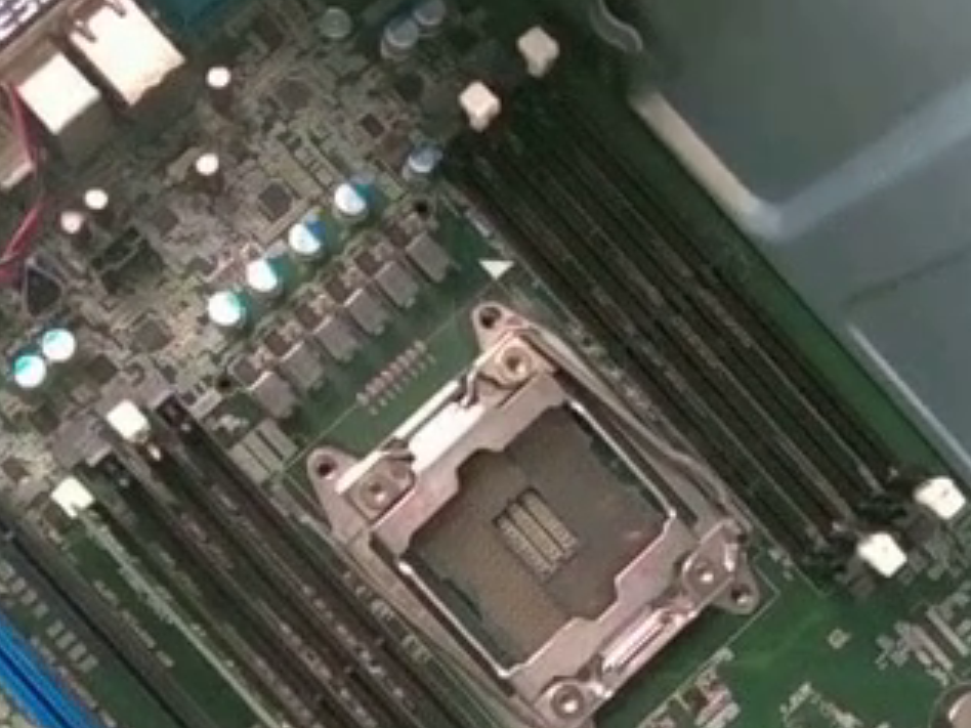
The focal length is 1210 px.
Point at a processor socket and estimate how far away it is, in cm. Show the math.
Pixel: (551, 542)
Opposite edges: (424, 406), (660, 647)
Size in the image = sqrt((660 - 424)^2 + (647 - 406)^2) = 337 px
Actual size ≈ 8.4 cm
Distance from the camera = focal length * actual size / size in the image = 1210 * 8.4 / 337 = 30.2 cm
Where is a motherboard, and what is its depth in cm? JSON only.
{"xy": [394, 517], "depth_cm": 29.7}
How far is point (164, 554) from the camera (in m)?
0.303
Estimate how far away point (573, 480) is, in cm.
30.6
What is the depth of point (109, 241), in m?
0.305
